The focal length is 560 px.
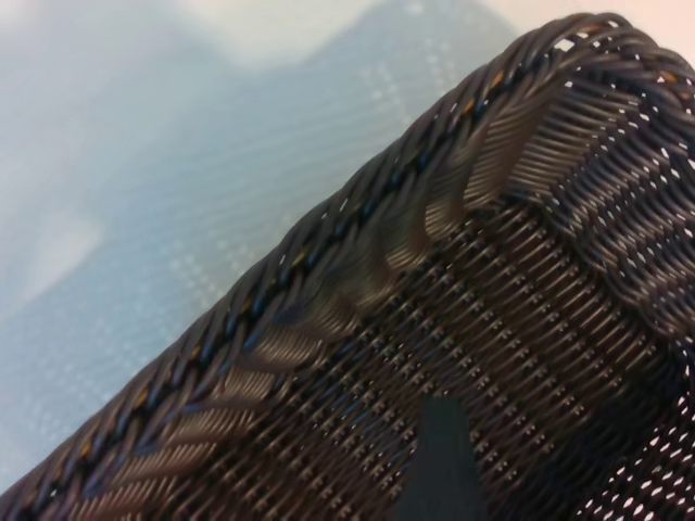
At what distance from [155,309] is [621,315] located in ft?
0.506

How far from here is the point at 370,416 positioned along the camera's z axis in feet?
0.589

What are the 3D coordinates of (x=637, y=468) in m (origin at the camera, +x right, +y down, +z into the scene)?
(0.094, 0.073, 0.187)

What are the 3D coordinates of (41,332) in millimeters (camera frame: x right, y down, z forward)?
(-101, 28, 182)

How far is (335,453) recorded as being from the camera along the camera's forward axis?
0.179m

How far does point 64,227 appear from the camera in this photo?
184 mm

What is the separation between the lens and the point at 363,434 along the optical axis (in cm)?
17.9

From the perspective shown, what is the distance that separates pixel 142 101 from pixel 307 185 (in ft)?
0.198

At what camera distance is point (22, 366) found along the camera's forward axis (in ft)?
0.596

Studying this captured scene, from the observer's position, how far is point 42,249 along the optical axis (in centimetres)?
18.4

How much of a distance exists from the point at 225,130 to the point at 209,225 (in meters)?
0.032

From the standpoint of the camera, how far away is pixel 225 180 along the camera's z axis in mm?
188

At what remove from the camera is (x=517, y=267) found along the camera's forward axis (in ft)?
0.601

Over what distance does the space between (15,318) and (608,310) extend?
192mm

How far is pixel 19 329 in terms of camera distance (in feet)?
0.595

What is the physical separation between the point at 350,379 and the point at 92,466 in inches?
3.11

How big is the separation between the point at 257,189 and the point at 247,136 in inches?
0.71

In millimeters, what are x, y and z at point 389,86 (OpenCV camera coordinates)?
(12, -55, 193)
